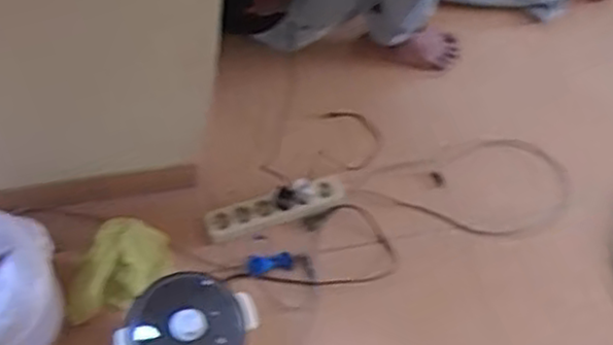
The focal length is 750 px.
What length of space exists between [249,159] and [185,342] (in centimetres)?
41.6

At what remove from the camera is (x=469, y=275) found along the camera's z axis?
4.999 feet

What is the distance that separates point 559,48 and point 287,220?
80.0cm

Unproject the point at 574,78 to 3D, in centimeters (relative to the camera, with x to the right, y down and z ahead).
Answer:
(63.3, -22.2, 176.8)

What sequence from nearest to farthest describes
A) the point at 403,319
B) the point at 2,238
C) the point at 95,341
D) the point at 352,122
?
1. the point at 2,238
2. the point at 95,341
3. the point at 403,319
4. the point at 352,122

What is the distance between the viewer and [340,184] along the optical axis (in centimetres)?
154.0

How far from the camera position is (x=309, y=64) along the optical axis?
1.632 meters

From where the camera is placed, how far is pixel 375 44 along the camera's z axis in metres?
1.672

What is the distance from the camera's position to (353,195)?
5.102 ft

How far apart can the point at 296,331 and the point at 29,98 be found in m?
0.641

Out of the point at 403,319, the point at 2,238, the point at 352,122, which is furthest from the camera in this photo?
the point at 352,122

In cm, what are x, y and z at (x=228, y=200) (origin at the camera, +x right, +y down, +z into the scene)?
(-15.5, 5.4, 148.0)

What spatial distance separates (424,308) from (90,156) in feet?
2.389

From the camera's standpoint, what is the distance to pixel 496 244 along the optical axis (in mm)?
1568

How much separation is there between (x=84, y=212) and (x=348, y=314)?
1.763 feet

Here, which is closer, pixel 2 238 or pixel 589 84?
pixel 2 238

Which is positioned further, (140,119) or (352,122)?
(352,122)

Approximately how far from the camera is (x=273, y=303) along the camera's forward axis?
4.695ft

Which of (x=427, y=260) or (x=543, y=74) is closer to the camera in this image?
(x=427, y=260)

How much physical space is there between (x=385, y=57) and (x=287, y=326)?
0.645 meters

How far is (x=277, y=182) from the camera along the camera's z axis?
1487 mm

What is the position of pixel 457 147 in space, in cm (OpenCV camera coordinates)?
(33.5, -5.5, 166.0)

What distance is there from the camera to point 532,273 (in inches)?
60.68
